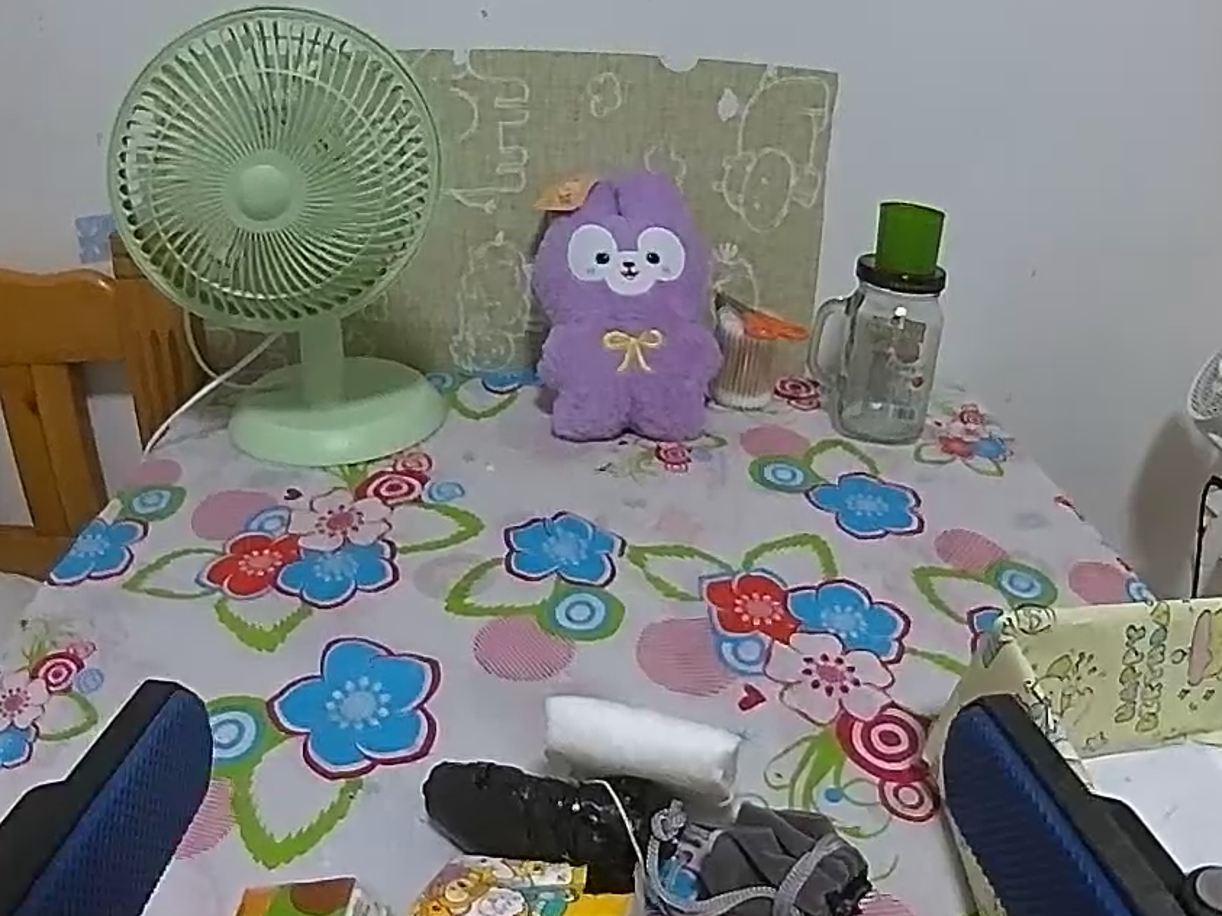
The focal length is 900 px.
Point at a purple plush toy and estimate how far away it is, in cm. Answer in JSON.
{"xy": [634, 321], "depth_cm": 66.4}
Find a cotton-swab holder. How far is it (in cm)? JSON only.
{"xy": [751, 358], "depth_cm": 72.3}
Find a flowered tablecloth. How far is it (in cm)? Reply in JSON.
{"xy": [566, 551], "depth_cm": 54.5}
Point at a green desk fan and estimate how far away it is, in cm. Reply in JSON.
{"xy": [273, 234], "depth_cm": 51.7}
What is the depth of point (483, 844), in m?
0.318
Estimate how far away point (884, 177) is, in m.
0.741
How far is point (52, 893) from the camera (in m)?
0.066
